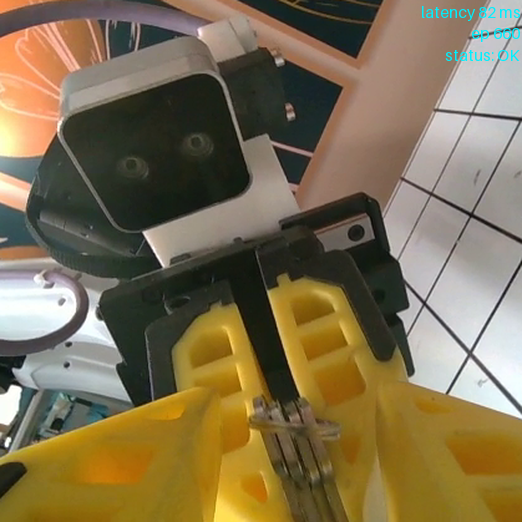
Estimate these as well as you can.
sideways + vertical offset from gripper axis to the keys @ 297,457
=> 0.0 cm right; 1.1 cm down
